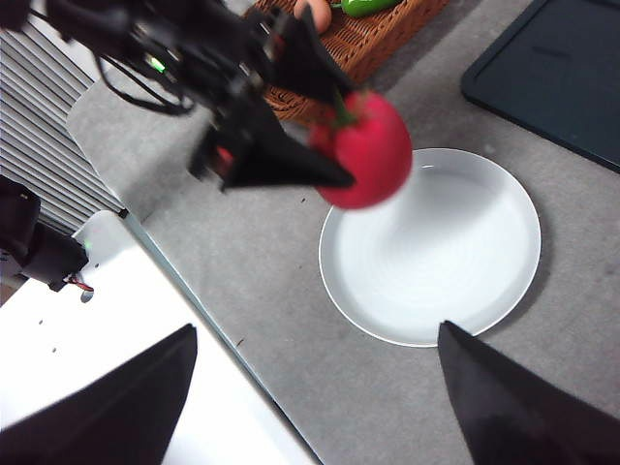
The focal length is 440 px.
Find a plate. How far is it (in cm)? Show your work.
Location: (456, 263)
Edges: (343, 314), (525, 190)
Size in pixels = sqrt((525 - 343)^2 + (314 - 190)^2) = 220 px
True size: about 18.3 cm
Distance from the camera = focal length * true size / size in pixels = 440 * 18.3 / 220 = 36.6 cm
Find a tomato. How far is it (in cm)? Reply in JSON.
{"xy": [366, 149], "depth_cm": 27.3}
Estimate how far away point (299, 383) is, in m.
0.377
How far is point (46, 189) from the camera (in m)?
1.457
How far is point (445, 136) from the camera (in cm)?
43.1
